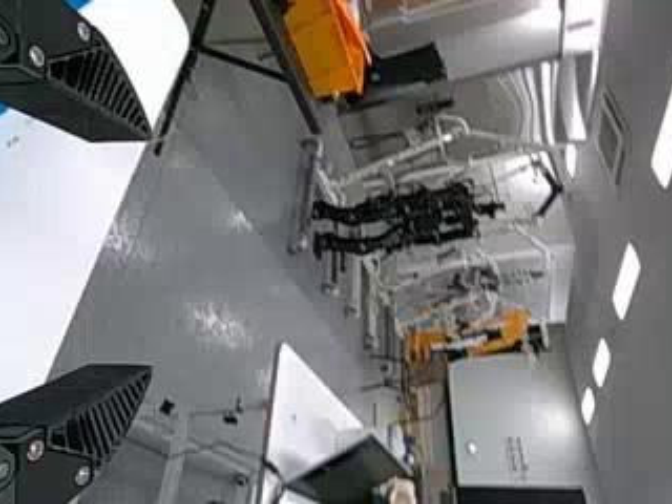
Is pixel 99,166 farther from the camera than pixel 603,66? Write 1 for yes and 0 for no. 0
dist pixel 368,328 to pixel 526,66 (metres)? Roughly is fine. 3.1 m
How far is pixel 526,66 from where the picture was taken (metres)? Roughly is fine. 4.7 m
